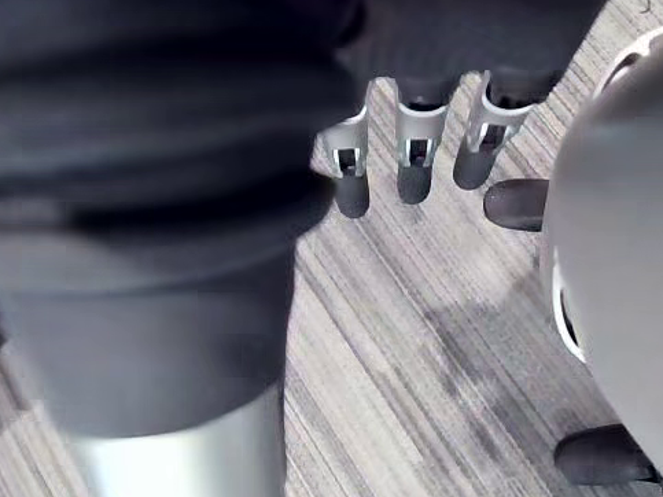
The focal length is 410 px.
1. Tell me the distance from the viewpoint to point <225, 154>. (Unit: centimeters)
4.6 cm.
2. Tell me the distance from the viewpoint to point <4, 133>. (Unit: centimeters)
5.5 cm.
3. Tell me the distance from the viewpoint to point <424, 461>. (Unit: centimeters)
59.7 cm.
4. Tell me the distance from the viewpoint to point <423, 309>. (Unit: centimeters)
62.8 cm.
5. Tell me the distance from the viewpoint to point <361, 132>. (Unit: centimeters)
14.6 cm.
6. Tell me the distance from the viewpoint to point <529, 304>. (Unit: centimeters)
57.0 cm.
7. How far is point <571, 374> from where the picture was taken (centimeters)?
53.8 cm.
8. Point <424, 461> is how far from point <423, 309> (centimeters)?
23.2 cm.
